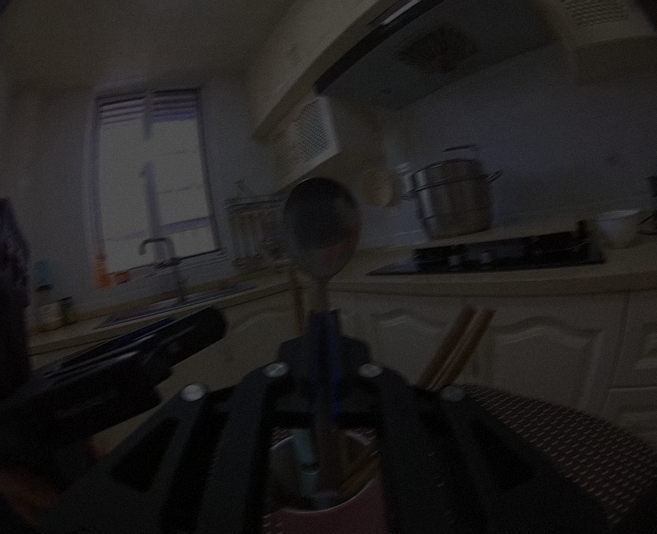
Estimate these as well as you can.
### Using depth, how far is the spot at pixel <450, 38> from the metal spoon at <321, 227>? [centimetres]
99.9

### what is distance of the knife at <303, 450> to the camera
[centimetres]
14.8

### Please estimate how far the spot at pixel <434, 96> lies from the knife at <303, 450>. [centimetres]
135.5

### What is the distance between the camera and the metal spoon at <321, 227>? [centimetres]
12.4

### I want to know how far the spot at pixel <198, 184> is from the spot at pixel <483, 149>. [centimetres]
170.5

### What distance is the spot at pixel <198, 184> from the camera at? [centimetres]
160.7

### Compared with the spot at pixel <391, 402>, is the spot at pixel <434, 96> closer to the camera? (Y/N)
N

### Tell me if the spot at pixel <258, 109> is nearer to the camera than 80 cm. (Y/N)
N

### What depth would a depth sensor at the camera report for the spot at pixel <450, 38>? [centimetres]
59.0

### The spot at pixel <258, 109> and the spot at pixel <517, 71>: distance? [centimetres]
154.9

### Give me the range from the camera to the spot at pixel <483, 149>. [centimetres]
90.6

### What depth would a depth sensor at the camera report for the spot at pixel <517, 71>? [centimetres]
62.8

